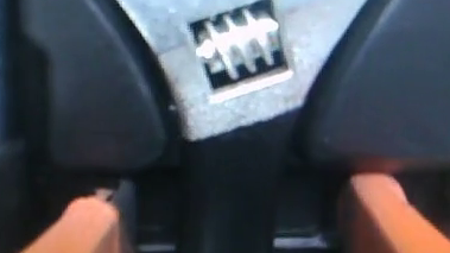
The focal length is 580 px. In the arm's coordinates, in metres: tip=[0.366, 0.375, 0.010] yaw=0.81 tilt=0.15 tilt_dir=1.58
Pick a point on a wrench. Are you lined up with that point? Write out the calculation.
Wrench: at (248, 29)
Spot straight below the gripper: (243, 217)
Error right in the picture ≈ -0.002 m
Error up in the picture ≈ 0.041 m
Picture right, in the arm's axes = (cos(yaw), sin(yaw)) = (cos(0.81), sin(0.81)) = (0.689, 0.724)
Picture up, in the arm's axes = (-sin(yaw), cos(yaw)) = (-0.724, 0.689)
Move = error right * picture right + error up * picture up = -0.002 * (0.689, 0.724) + 0.041 * (-0.724, 0.689) = (-0.031, 0.027) m
Goal = tip + move = (0.366, 0.375) + (-0.031, 0.027) = (0.335, 0.402) m
Distance to move = sqrt((-0.031)^2 + 0.027^2) = 0.041 m
Lined up (within 0.02 m)? 0.041 >= 0.02, so no
